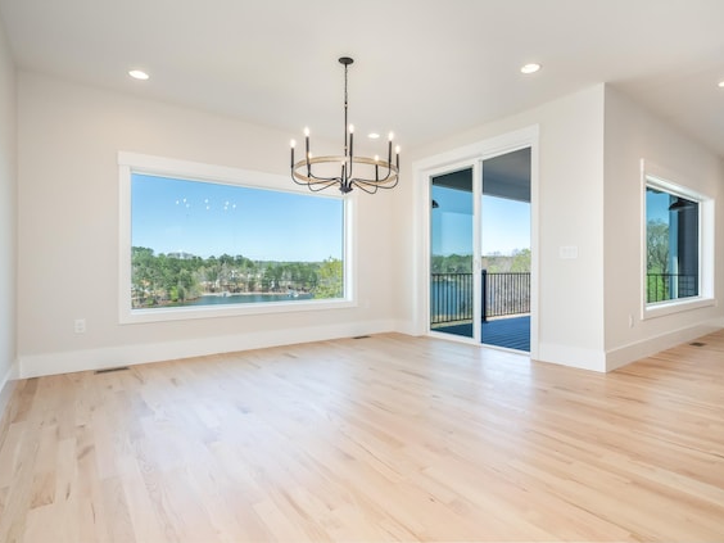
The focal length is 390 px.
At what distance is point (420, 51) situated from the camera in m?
3.18

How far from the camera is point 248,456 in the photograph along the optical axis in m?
2.07

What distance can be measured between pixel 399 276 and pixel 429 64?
330 cm

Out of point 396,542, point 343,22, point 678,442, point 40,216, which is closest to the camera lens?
point 396,542

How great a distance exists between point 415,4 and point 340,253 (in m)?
3.66

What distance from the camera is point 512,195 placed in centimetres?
542

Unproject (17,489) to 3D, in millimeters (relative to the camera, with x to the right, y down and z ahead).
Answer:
(-1519, 963, 1766)

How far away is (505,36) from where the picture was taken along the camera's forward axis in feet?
9.68

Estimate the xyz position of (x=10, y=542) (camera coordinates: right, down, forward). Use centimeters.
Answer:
(-124, 96, 141)

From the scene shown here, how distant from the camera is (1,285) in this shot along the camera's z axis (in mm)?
2933

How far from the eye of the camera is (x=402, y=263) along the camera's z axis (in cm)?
607

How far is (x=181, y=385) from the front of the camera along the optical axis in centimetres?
334

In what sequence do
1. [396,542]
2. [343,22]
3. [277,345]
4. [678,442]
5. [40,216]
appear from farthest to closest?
[277,345] → [40,216] → [343,22] → [678,442] → [396,542]

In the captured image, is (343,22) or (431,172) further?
(431,172)

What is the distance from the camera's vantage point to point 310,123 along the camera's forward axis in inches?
190

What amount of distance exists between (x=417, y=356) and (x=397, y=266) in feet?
6.61

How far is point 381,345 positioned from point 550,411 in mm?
2568

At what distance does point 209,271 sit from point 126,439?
2695 mm

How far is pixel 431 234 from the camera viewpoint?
5.82 m

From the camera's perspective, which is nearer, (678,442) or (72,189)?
(678,442)

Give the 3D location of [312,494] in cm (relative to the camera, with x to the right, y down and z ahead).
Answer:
(-21, 97, 171)

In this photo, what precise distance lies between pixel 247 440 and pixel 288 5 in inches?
110

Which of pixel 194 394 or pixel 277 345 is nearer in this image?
pixel 194 394
